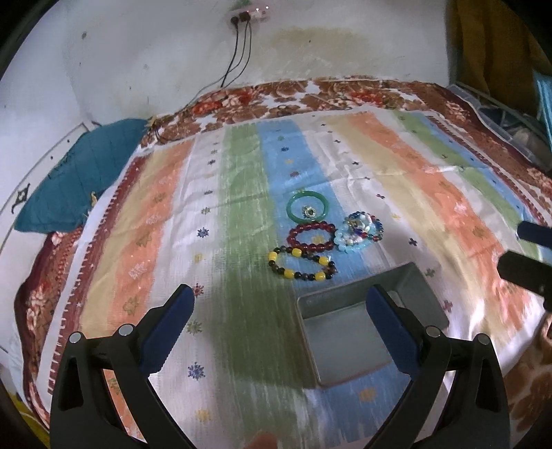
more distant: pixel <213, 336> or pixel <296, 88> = pixel <296, 88>
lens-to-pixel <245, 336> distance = 228mm
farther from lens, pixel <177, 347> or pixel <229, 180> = pixel <229, 180>
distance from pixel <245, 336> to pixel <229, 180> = 332mm
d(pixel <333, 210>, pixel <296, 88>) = 713mm
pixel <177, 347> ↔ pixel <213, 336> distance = 53mm
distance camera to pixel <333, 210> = 359mm
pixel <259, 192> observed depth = 417mm
